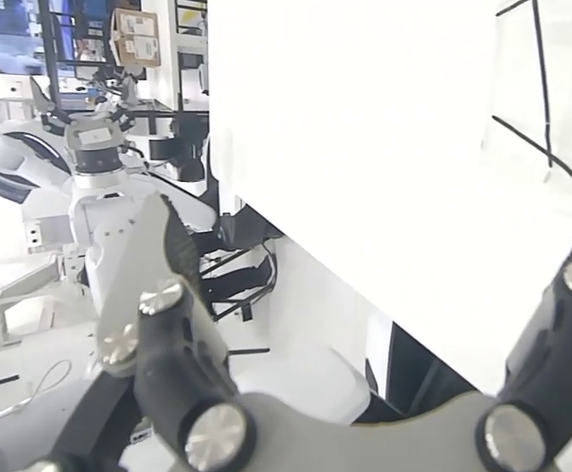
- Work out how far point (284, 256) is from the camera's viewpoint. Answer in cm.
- About 232.5 centimetres from the camera.
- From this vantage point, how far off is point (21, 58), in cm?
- The depth is 409.1 centimetres.
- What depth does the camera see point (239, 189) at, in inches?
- 31.0 inches.
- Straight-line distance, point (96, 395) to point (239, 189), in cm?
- Looks like 70.5 centimetres.
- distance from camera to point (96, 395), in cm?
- It's roughly 9.6 centimetres from the lens.
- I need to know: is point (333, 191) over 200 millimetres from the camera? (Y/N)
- Y
